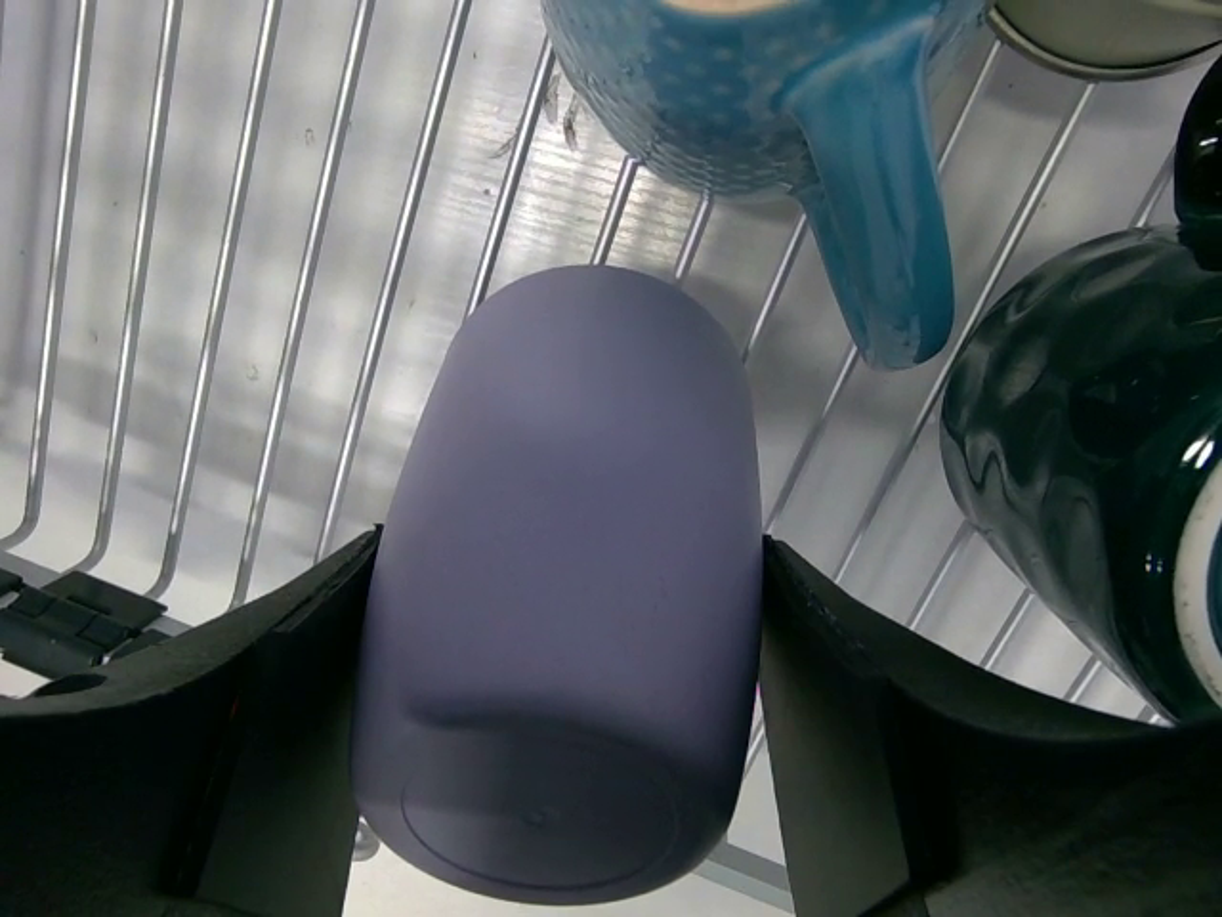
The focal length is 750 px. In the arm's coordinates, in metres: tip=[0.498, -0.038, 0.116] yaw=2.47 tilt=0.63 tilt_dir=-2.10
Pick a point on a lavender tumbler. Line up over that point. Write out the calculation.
Lavender tumbler: at (554, 574)
Where the gripper would land: (578, 552)
Error right in the picture: about 0.004 m
Error up in the picture: about 0.015 m (as if seen from straight overhead; perspective puts the point's pixel below the landing spot)
Picture right, in the arm's axes = (cos(yaw), sin(yaw)) = (cos(2.47), sin(2.47)) = (-0.783, 0.622)
Picture up, in the arm's axes = (-sin(yaw), cos(yaw)) = (-0.622, -0.783)
Move = error right * picture right + error up * picture up = 0.004 * (-0.783, 0.622) + 0.015 * (-0.622, -0.783) = (-0.012, -0.009) m
Target = tip + move = (0.498, -0.038) + (-0.012, -0.009) = (0.486, -0.047) m
Distance to move = sqrt((-0.012)^2 + (-0.009)^2) = 0.015 m
Already lined up (within 0.02 m)? 0.015 < 0.02, so yes
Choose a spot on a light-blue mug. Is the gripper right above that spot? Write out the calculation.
Light-blue mug: at (745, 88)
Where the gripper would land: (578, 552)
Error right in the picture: about 0.026 m
Error up in the picture: about 0.076 m
Picture right, in the arm's axes = (cos(yaw), sin(yaw)) = (cos(2.47), sin(2.47)) = (-0.783, 0.622)
Picture up, in the arm's axes = (-sin(yaw), cos(yaw)) = (-0.622, -0.783)
Move = error right * picture right + error up * picture up = 0.026 * (-0.783, 0.622) + 0.076 * (-0.622, -0.783) = (-0.068, -0.043) m
Target = tip + move = (0.498, -0.038) + (-0.068, -0.043) = (0.430, -0.081) m
Distance to move = sqrt((-0.068)^2 + (-0.043)^2) = 0.080 m
Lined up (within 0.02 m)? 0.080 >= 0.02, so no
